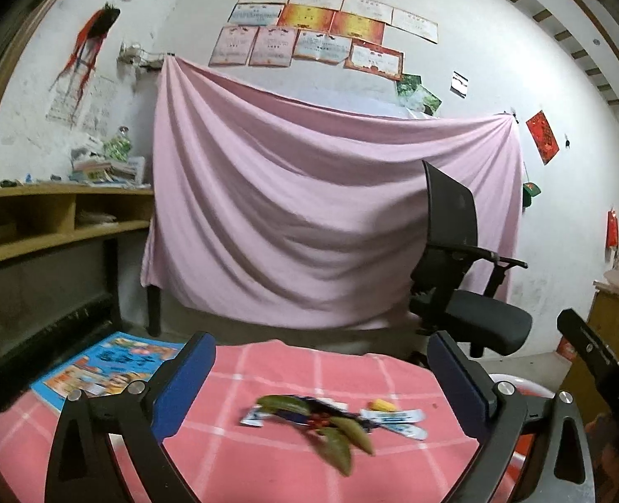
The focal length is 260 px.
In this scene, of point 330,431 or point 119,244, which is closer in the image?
point 330,431

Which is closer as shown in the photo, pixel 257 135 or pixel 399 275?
pixel 257 135

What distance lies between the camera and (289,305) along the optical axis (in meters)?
1.027

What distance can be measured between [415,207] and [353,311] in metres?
0.524

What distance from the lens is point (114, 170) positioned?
2.315 ft

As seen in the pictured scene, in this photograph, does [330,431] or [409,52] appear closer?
[330,431]

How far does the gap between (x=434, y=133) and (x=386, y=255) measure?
0.625 metres

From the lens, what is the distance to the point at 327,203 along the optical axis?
99.3cm

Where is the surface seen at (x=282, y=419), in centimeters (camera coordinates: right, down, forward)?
(-3.0, 17.4, 22.4)

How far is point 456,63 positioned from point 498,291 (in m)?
1.281

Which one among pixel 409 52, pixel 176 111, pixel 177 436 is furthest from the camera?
pixel 409 52

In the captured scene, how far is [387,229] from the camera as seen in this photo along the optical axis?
1.011 meters

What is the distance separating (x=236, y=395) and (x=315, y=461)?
118 millimetres

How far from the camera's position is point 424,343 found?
1181 millimetres

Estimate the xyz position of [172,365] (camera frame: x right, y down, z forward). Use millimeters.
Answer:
(-51, 41, 77)

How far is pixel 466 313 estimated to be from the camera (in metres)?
0.669

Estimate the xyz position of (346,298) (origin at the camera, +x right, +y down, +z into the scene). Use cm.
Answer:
(15.3, 19.8, 105.4)

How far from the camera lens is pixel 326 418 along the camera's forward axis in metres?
0.210

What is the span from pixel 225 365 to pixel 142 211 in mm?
862

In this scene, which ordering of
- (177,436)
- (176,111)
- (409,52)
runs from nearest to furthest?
(177,436), (176,111), (409,52)

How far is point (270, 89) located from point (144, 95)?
0.668 m

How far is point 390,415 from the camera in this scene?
0.241m

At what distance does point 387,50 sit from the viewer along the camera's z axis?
3.078 ft
